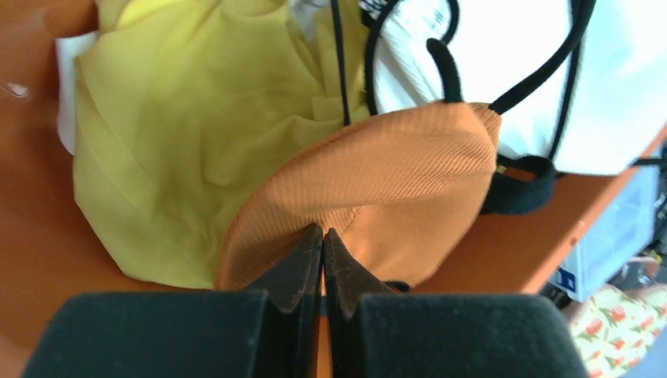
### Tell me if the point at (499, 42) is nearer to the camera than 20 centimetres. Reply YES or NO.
YES

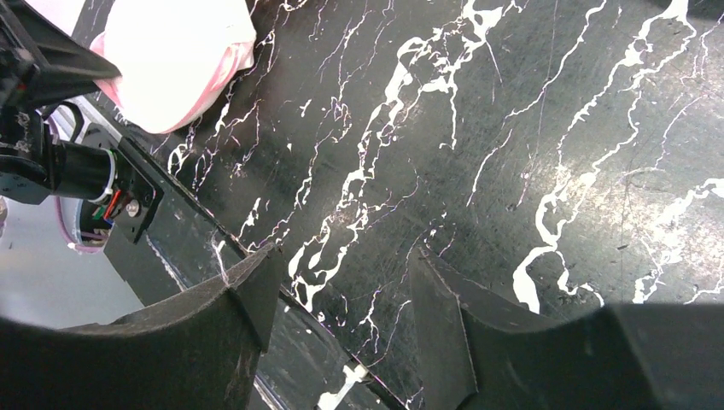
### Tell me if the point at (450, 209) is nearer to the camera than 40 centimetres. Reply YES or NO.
YES

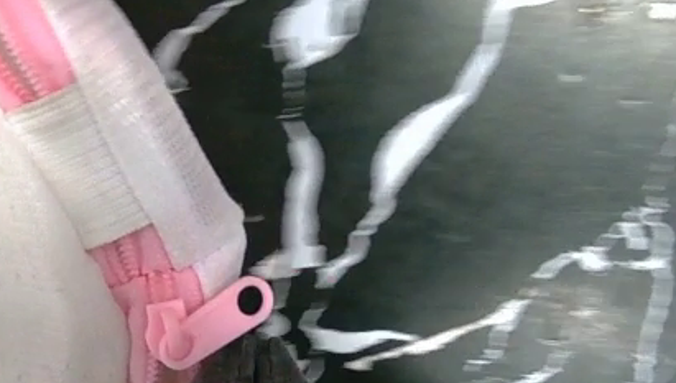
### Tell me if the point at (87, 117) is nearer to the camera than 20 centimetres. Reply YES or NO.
YES

